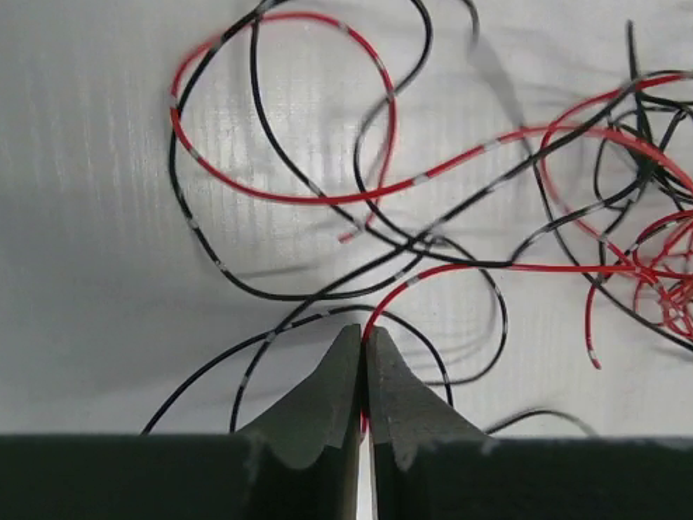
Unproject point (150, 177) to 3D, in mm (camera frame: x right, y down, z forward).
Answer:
(-44, -19, 128)

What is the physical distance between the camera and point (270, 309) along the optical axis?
5.70 inches

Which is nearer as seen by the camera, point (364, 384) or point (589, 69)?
point (364, 384)

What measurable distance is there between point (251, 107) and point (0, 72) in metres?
0.051

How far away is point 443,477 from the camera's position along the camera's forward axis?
0.031 metres

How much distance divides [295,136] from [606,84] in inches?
4.11

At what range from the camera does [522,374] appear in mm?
184

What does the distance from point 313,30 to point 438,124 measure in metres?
0.042

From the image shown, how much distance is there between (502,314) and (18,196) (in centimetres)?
13.6

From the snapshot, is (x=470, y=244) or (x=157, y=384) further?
(x=470, y=244)

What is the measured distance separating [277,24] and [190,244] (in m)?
0.056

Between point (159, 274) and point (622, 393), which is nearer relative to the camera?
point (159, 274)

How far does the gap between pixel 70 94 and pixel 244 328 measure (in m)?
0.066

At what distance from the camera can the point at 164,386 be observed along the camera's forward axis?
0.454 feet

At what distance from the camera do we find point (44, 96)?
117mm

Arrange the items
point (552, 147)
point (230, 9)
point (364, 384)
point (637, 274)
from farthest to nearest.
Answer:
1. point (637, 274)
2. point (552, 147)
3. point (230, 9)
4. point (364, 384)

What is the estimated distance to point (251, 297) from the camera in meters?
0.142

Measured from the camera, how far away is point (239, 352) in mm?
144

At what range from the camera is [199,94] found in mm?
128

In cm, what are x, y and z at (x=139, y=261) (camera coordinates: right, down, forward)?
(-4.8, 0.0, 13.0)

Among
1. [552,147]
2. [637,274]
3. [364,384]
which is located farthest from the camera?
[637,274]

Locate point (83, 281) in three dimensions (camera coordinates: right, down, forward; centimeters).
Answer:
(-6.0, 0.5, 12.7)

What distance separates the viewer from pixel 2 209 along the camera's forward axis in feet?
0.387
